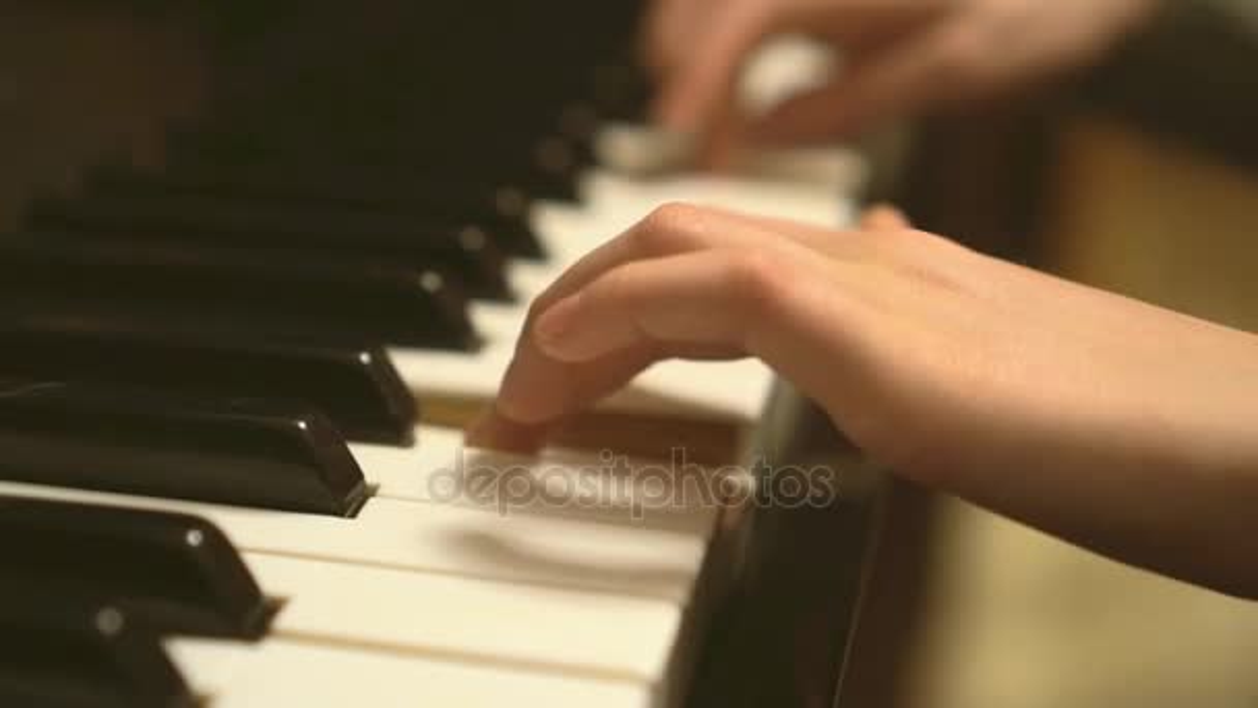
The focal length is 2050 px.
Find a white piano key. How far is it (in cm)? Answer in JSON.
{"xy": [472, 620], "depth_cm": 24.3}
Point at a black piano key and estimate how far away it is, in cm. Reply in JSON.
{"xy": [280, 230], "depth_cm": 33.4}
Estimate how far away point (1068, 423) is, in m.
0.243
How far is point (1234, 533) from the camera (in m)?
0.247
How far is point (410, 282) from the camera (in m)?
0.313
